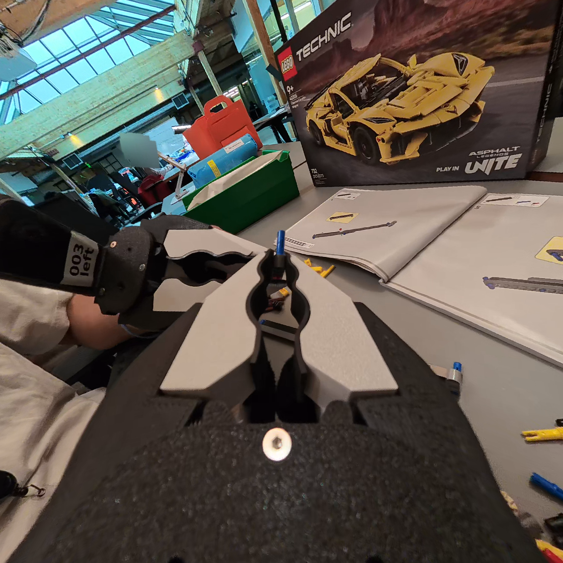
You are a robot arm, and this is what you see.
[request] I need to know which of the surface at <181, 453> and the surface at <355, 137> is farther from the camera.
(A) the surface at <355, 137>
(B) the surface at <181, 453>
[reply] A
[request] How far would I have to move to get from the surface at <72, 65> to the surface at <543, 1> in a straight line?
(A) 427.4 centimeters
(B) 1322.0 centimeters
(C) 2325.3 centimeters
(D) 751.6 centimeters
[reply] D
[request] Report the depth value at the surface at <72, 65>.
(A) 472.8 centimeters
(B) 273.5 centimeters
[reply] A
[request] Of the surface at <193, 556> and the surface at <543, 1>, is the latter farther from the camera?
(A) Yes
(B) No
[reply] A
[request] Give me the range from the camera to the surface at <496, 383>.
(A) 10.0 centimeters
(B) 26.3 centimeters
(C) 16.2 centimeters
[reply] C
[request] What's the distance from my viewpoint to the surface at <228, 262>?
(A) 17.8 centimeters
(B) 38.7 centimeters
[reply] A
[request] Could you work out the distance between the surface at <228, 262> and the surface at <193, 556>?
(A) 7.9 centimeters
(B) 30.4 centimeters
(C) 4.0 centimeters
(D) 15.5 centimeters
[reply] D
